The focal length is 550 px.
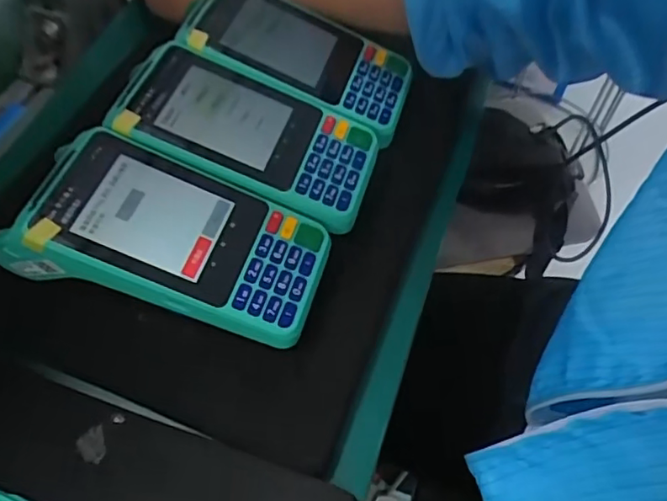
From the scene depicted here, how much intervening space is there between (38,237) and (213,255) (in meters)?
0.082

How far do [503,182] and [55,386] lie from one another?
53.1 centimetres

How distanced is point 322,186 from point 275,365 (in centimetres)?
10.4

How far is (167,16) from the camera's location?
0.438m

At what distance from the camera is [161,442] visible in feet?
0.898

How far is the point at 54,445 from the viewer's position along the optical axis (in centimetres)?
27.3

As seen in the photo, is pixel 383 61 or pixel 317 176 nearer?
pixel 317 176

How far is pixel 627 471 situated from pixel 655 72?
0.202 meters

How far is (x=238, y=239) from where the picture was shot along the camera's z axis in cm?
30.0

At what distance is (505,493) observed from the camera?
0.226 metres

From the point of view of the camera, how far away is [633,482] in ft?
0.613

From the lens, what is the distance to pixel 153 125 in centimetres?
30.8

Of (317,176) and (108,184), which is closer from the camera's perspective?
(108,184)

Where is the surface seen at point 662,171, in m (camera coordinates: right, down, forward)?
(0.141, -0.034, 0.234)

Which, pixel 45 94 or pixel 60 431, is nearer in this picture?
pixel 60 431

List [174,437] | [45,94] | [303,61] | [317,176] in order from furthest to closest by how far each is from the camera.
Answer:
1. [45,94]
2. [303,61]
3. [317,176]
4. [174,437]

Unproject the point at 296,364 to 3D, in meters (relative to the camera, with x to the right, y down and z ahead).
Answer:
(-0.021, 0.063, 0.310)

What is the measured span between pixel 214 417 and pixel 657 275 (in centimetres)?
21.7

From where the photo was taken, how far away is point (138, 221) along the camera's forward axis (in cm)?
28.6

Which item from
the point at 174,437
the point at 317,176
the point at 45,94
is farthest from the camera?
the point at 45,94

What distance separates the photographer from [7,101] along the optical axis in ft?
1.341

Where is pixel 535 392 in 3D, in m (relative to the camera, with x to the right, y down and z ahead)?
(0.097, 0.068, 0.266)
